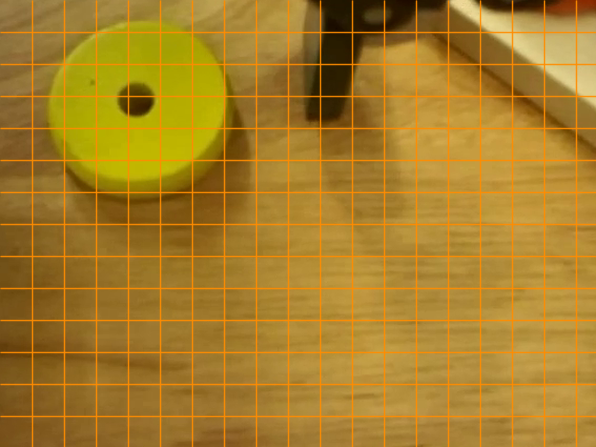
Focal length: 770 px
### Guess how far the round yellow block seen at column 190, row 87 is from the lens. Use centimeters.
Roughly 15.0 cm.

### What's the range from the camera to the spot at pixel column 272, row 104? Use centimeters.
Roughly 16.4 cm.

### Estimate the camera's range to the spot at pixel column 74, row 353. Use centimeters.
Roughly 14.4 cm.

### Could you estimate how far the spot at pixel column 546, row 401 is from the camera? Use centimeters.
Roughly 14.7 cm.

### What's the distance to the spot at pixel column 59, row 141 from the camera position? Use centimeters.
Roughly 14.7 cm.

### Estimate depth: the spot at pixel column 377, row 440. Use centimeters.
Roughly 14.2 cm.

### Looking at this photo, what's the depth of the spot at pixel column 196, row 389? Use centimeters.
Roughly 14.3 cm.

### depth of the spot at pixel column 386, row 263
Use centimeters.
Roughly 15.4 cm.

